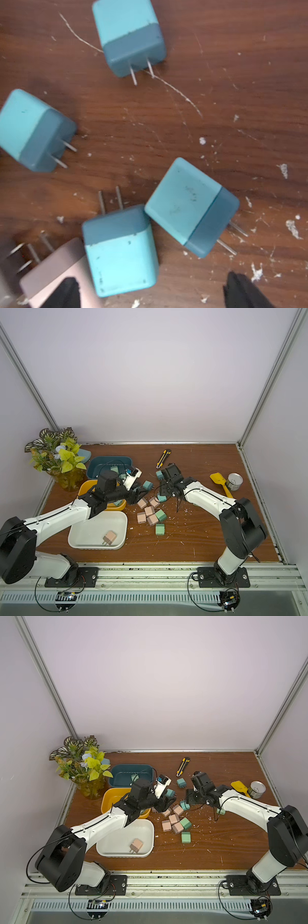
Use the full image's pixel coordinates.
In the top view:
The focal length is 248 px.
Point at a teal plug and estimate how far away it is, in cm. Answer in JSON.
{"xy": [121, 257], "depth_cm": 16.0}
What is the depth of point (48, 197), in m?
0.20
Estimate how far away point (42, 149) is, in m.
0.18
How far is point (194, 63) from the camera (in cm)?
20.0
